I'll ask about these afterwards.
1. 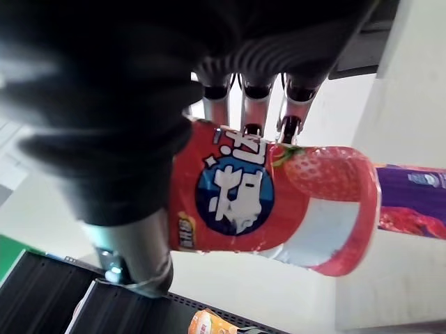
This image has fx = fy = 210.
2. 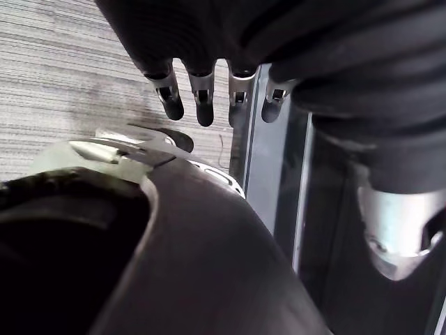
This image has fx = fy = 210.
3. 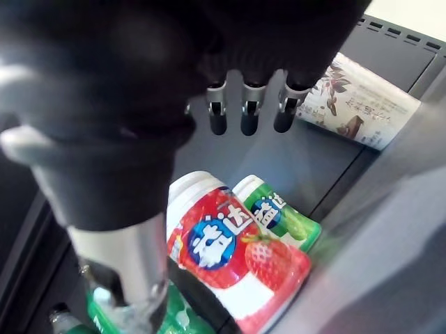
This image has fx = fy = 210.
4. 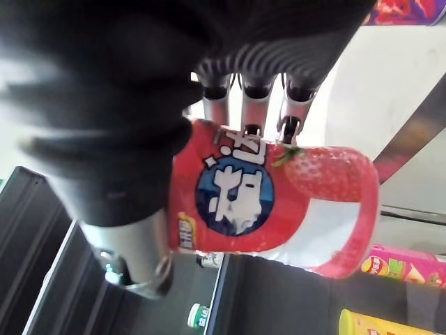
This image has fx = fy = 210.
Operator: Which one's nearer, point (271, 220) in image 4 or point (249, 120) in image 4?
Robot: point (271, 220) in image 4
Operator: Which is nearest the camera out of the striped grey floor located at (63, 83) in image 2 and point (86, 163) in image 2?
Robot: point (86, 163) in image 2
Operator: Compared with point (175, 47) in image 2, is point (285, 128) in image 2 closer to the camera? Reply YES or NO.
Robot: NO
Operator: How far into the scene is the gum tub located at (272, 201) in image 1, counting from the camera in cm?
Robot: 8.7
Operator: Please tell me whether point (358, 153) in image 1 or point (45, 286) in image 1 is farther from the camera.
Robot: point (45, 286) in image 1
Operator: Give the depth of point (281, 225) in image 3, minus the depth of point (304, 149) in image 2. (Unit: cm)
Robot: -35.7
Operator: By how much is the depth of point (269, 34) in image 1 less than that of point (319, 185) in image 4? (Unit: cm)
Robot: 2.9
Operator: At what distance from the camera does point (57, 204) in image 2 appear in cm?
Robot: 9.3
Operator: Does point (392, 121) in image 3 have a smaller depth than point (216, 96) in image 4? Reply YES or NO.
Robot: NO
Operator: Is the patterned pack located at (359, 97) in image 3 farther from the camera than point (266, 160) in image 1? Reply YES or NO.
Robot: YES
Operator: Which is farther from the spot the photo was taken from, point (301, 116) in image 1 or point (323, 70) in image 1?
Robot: point (301, 116) in image 1
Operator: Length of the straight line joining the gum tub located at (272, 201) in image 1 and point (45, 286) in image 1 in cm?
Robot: 80.3
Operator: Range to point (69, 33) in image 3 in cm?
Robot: 3.7
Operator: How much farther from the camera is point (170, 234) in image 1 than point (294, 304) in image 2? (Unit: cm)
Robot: 3.2
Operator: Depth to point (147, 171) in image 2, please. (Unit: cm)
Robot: 10.9
